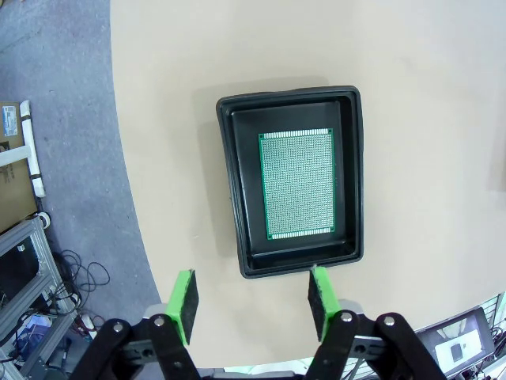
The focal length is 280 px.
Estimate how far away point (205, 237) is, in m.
0.320
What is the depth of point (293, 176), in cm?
30.0
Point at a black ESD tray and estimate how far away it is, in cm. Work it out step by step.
Location: (248, 115)
Edge pixels: (230, 188), (362, 169)
Size in the image = sqrt((362 - 230)^2 + (188 - 169)^2) = 133 px
Physical size ≈ 13.3 cm
Distance = focal length * physical size / size in the image = 280 * 13.3 / 133 = 28.0 cm
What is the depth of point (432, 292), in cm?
36.7
